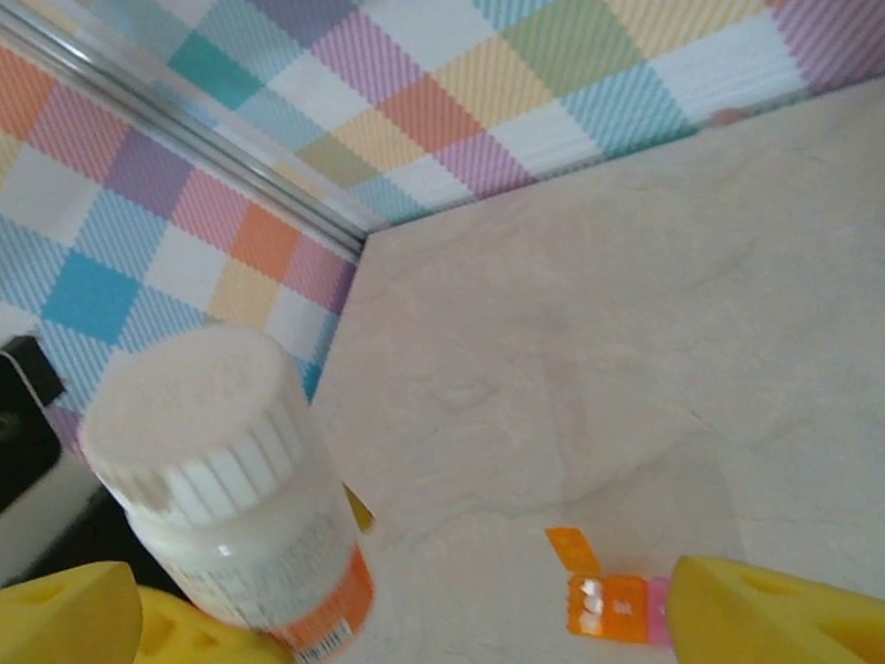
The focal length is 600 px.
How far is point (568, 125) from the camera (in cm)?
57.6
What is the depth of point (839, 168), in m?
0.412
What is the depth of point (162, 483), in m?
0.100
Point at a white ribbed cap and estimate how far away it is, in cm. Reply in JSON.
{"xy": [199, 428], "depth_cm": 10.5}
